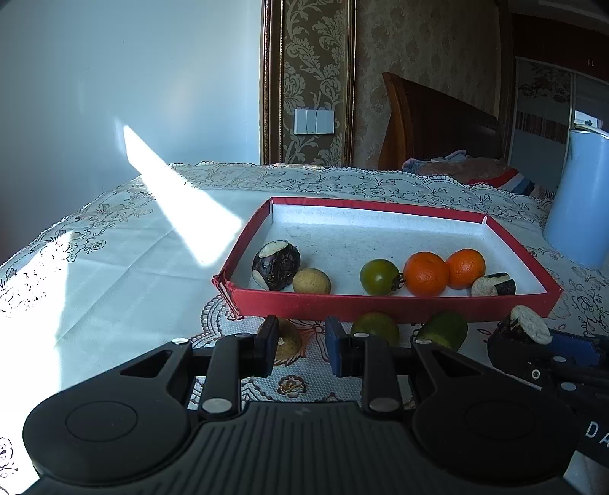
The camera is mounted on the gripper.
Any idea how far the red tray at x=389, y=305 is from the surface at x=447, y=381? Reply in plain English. It comes to 13.6 cm.
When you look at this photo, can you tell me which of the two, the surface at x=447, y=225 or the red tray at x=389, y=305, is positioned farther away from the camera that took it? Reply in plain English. The surface at x=447, y=225 is further.
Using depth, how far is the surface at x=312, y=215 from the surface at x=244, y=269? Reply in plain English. Straight line: 14.3 cm.
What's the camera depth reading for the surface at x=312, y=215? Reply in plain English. I'd say 36.8 cm.
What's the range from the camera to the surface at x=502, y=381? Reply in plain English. I'd estimate 5.7 cm.
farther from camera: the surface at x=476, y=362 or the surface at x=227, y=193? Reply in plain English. The surface at x=227, y=193 is further.
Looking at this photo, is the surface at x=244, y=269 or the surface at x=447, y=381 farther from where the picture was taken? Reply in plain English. Farther: the surface at x=244, y=269
